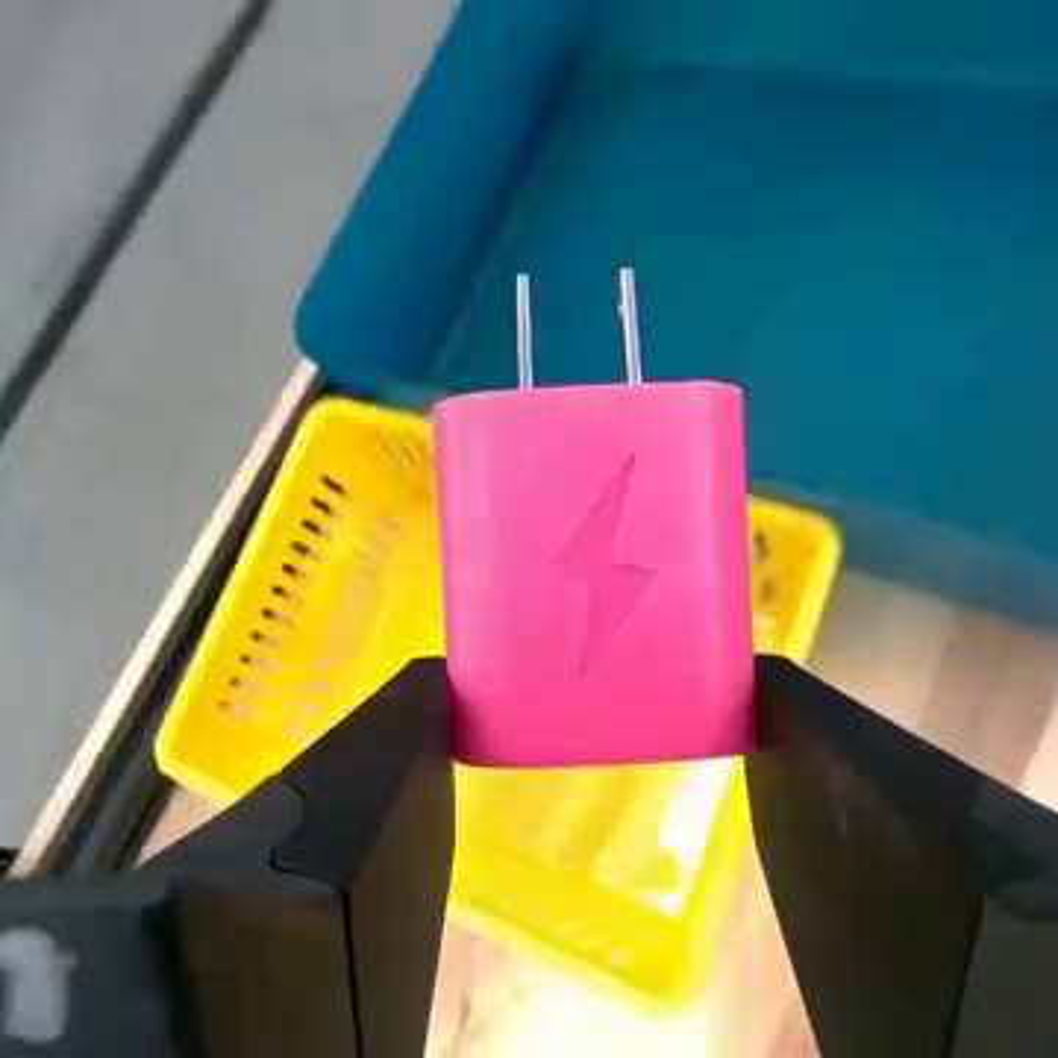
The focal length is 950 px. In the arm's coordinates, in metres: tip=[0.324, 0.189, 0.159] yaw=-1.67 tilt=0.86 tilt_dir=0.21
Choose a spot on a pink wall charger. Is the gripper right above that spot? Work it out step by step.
Pink wall charger: pixel (589, 559)
Where the gripper would land: (611, 703)
Error right in the picture ≈ 0.003 m
Error up in the picture ≈ 0.009 m
Picture right, in the arm's axes = (cos(yaw), sin(yaw)) = (cos(-1.67), sin(-1.67)) = (-0.099, -0.995)
Picture up, in the arm's axes = (-sin(yaw), cos(yaw)) = (0.995, -0.099)
Move = error right × picture right + error up × picture up = 0.003 × (-0.099, -0.995) + 0.009 × (0.995, -0.099) = (0.009, -0.004) m
Target = tip + move = (0.324, 0.189) + (0.009, -0.004) = (0.333, 0.185) m
Distance to move = √(0.009² + (-0.004)²) = 0.010 m
Lined up (within 0.02 m)? 0.010 < 0.02, so yes
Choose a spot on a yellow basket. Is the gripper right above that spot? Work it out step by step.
Yellow basket: pixel (312, 662)
Where the gripper would land: (611, 703)
Error right in the picture ≈ -0.126 m
Error up in the picture ≈ 0.062 m
Picture right, in the arm's axes = (cos(yaw), sin(yaw)) = (cos(-1.67), sin(-1.67)) = (-0.099, -0.995)
Picture up, in the arm's axes = (-sin(yaw), cos(yaw)) = (0.995, -0.099)
Move = error right × picture right + error up × picture up = -0.126 × (-0.099, -0.995) + 0.062 × (0.995, -0.099) = (0.074, 0.119) m
Target = tip + move = (0.324, 0.189) + (0.074, 0.119) = (0.398, 0.308) m
Distance to move = √(0.074² + 0.119²) = 0.140 m
Lined up (within 0.02 m)? 0.140 ≥ 0.02, so no
